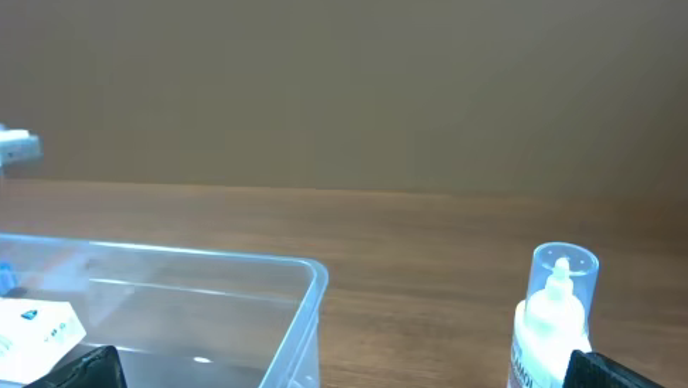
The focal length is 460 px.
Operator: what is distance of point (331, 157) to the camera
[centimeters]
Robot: 63.6 centimeters
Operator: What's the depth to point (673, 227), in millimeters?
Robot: 503 millimeters
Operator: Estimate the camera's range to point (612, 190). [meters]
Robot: 0.575 meters
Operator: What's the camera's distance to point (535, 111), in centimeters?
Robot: 55.3 centimeters
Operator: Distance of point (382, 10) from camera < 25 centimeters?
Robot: no
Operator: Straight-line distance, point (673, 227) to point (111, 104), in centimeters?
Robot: 74.4 centimeters
